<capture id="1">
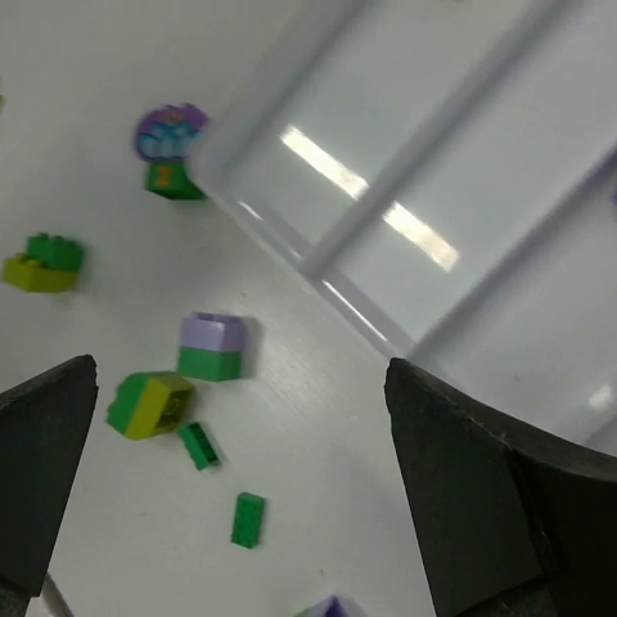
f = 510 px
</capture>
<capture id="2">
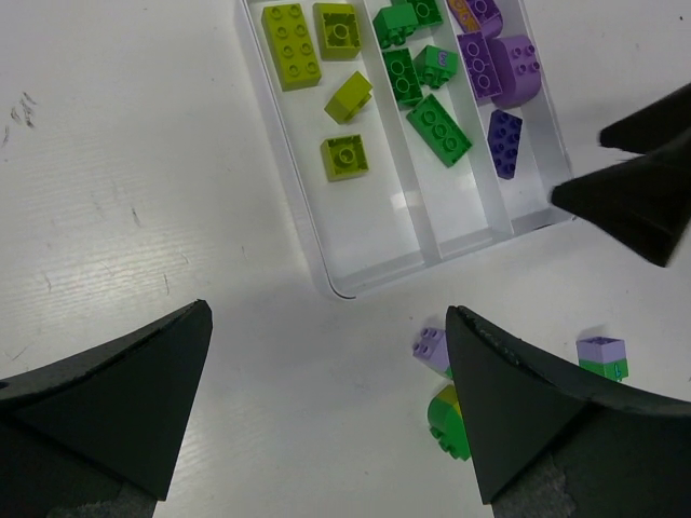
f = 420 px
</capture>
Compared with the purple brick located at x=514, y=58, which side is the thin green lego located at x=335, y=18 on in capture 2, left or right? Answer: Left.
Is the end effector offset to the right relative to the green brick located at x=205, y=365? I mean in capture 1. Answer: Yes.
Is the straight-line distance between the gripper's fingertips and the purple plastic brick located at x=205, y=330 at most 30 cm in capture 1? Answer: Yes.
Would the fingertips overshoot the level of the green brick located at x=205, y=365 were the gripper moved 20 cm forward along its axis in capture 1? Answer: Yes.
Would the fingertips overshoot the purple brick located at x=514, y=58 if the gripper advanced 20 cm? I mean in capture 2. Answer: No.
